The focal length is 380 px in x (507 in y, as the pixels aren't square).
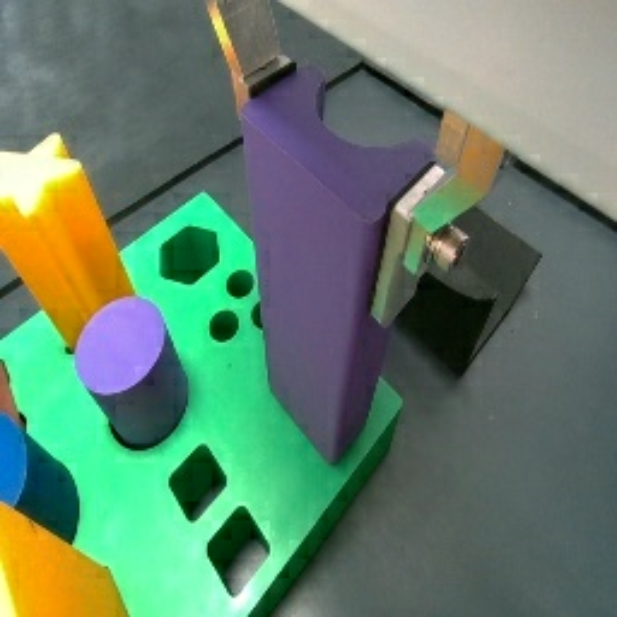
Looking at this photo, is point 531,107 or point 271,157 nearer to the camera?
point 531,107

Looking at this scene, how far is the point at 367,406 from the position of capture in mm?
210

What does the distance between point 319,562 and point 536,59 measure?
0.798 feet

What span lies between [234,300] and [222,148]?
22.2cm

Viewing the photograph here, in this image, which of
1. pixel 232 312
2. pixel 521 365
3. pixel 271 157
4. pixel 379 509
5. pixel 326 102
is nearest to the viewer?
pixel 271 157

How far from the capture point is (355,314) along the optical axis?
131 millimetres

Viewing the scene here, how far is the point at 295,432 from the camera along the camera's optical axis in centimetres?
23.6

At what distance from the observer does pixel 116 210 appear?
1.321ft

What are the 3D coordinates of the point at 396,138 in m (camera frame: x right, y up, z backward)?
(0.118, 0.160, -0.465)

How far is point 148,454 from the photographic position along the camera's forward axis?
0.232m

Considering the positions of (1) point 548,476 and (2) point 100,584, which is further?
(1) point 548,476

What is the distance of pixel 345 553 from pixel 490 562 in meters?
0.093

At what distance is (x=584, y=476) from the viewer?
0.874 ft

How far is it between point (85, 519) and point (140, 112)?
1.061ft

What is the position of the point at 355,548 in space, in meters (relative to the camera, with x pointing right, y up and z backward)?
(0.036, -0.118, -0.249)

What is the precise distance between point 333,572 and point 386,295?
0.179 meters

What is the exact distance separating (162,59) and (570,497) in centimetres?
48.6

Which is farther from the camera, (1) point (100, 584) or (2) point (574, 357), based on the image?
(2) point (574, 357)

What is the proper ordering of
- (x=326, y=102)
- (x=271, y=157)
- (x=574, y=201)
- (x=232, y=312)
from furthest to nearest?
(x=326, y=102) → (x=574, y=201) → (x=232, y=312) → (x=271, y=157)

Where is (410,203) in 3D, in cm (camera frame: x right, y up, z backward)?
(3.1, 2.3, -10.6)

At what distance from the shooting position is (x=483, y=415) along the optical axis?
291 millimetres

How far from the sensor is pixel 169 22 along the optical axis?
1.374ft

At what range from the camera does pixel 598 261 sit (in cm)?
36.2
